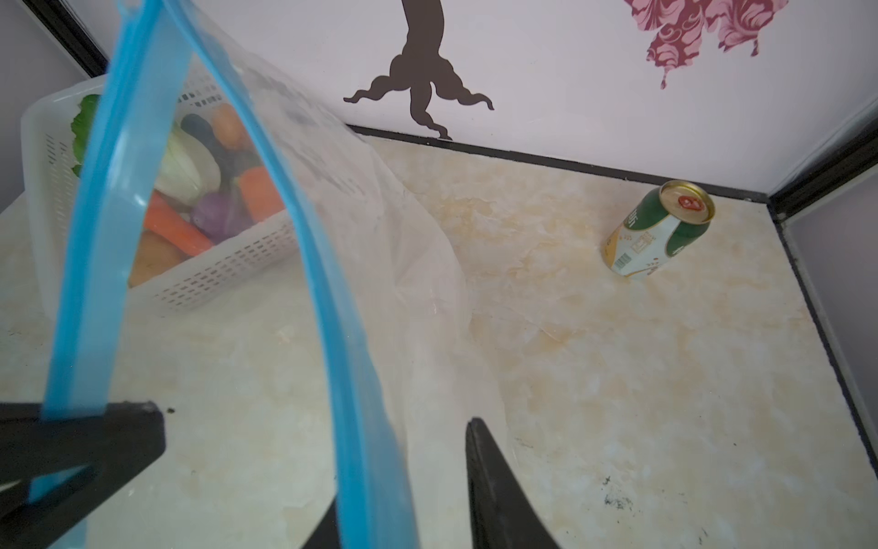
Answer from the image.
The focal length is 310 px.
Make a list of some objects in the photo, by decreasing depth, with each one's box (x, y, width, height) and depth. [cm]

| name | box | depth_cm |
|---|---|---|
| green bok choy | [70, 94, 150, 113] | 38.0 |
| purple onion | [191, 192, 62, 51] | 36.1 |
| green beverage can | [602, 180, 113, 98] | 31.6 |

